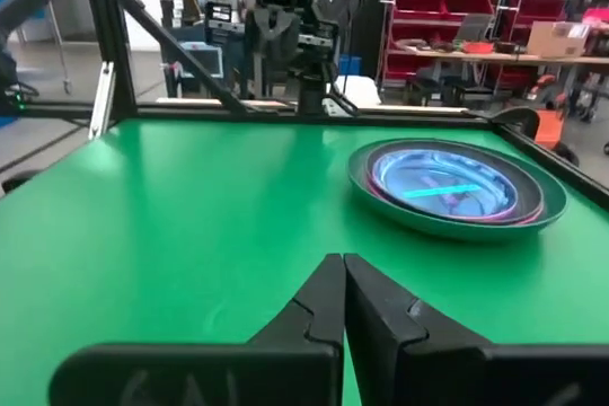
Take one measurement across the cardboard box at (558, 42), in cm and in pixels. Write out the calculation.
Actual size ≈ 23.3 cm
Opposite edges: (558, 23), (558, 56)
Apparent size = 56 - 23 = 33 px
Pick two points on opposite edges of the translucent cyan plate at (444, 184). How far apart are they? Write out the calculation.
Actual size ≈ 16.2 cm
Opposite edges: (373, 165), (516, 202)
Apparent size = sqrt((516 - 373)^2 + (202 - 165)^2) = 148 px
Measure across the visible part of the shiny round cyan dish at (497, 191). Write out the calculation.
Actual size ≈ 19.6 cm
Opposite edges: (366, 169), (542, 194)
Apparent size = sqrt((542 - 366)^2 + (194 - 169)^2) = 178 px
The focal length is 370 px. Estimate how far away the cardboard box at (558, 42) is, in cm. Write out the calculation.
Depth = focal length * actual size / apparent size = 370 * 23.3 / 33 = 261.2 cm
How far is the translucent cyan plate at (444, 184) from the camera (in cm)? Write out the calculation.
Depth = focal length * actual size / apparent size = 370 * 16.2 / 148 = 40.5 cm
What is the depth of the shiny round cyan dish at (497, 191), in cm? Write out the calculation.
Depth = focal length * actual size / apparent size = 370 * 19.6 / 178 = 40.7 cm
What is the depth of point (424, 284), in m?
0.323
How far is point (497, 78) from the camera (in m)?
3.234
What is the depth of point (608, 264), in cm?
35.8
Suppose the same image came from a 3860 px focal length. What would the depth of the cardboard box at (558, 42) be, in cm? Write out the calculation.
Depth = focal length * actual size / apparent size = 3860 * 23.3 / 33 = 2725.4 cm
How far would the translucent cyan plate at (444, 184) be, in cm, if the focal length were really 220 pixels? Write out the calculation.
Depth = focal length * actual size / apparent size = 220 * 16.2 / 148 = 24.1 cm
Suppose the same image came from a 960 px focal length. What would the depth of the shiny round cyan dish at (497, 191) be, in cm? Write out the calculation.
Depth = focal length * actual size / apparent size = 960 * 19.6 / 178 = 105.7 cm
